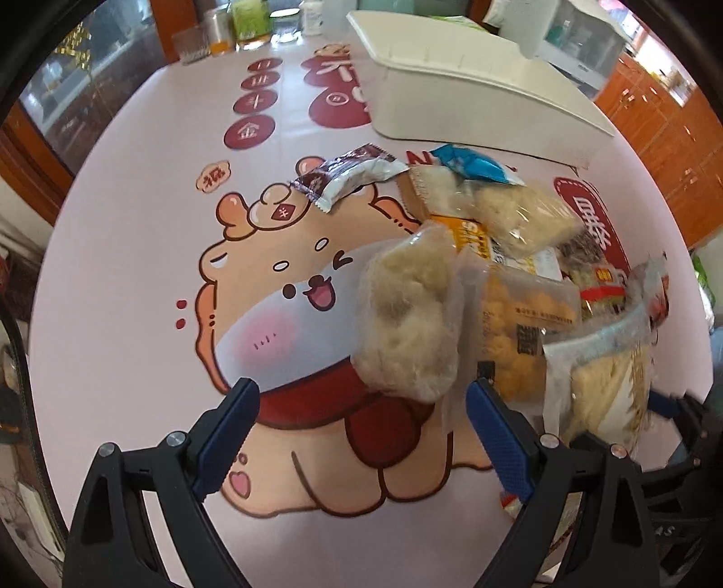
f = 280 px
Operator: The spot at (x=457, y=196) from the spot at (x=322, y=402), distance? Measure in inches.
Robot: roughly 6.5 in
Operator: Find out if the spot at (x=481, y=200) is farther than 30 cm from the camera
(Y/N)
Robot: N
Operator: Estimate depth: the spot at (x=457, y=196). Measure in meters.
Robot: roughly 0.178 m
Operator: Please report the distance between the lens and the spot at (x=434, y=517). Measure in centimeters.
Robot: roughly 13.6 cm
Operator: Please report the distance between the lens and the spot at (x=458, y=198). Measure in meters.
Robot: roughly 0.176 m
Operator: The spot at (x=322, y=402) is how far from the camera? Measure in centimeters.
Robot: roughly 15.6 cm
